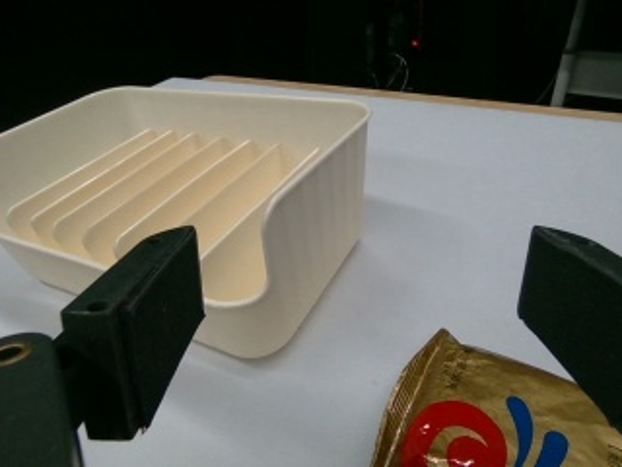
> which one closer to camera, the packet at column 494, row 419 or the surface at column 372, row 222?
the packet at column 494, row 419
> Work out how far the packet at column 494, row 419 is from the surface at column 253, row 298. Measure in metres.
0.105 meters
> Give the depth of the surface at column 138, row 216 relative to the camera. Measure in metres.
0.245 meters
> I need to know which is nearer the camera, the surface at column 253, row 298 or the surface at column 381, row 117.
the surface at column 253, row 298
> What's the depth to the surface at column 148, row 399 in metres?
0.070 meters
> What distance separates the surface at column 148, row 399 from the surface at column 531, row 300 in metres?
0.080 meters
